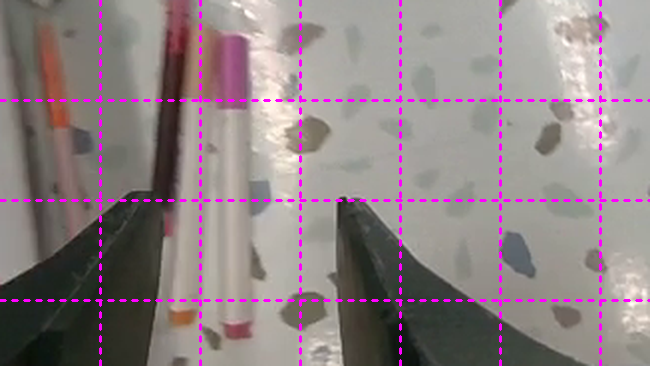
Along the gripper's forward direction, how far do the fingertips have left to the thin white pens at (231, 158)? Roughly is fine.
0.11 meters
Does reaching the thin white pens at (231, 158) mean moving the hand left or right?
left
